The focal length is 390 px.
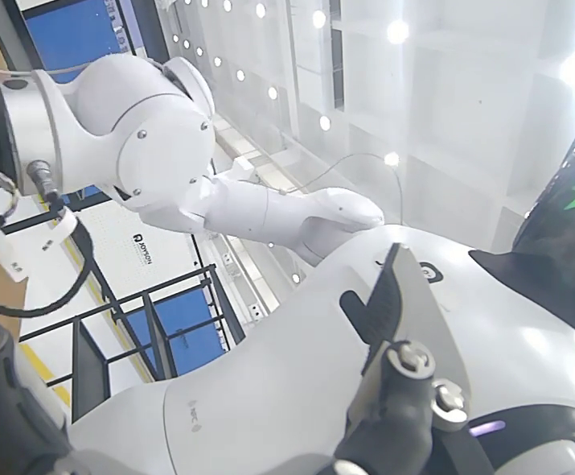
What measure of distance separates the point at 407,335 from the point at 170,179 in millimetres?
201

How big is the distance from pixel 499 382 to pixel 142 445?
1.230 ft

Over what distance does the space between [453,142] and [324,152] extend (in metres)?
1.964

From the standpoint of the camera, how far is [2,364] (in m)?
0.062

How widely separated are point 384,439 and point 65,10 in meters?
3.071

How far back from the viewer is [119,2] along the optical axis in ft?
7.891

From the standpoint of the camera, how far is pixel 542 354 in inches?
15.79

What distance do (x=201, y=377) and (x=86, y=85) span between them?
1.303 ft

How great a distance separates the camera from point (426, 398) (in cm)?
7.9

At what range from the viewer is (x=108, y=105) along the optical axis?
0.221 m

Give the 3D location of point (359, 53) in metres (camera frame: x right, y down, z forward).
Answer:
(0.855, -2.208, 4.834)

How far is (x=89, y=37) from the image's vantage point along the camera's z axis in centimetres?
242.7

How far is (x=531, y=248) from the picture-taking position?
511 millimetres

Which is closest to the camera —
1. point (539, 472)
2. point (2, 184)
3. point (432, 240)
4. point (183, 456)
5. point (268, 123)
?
point (2, 184)

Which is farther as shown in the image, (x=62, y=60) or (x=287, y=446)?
(x=62, y=60)

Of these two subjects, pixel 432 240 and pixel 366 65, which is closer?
pixel 432 240

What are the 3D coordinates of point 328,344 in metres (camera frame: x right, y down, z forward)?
(0.043, 0.116, 0.436)

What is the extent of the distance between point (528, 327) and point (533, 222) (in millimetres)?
159

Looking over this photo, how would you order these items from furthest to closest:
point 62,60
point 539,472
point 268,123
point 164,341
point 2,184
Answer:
point 268,123 > point 62,60 > point 164,341 > point 539,472 > point 2,184

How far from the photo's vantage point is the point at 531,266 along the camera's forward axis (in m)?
0.496

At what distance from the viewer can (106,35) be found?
2.477 meters

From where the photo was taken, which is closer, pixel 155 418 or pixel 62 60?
pixel 155 418

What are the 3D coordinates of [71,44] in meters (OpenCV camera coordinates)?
(-1.476, -1.355, 2.398)
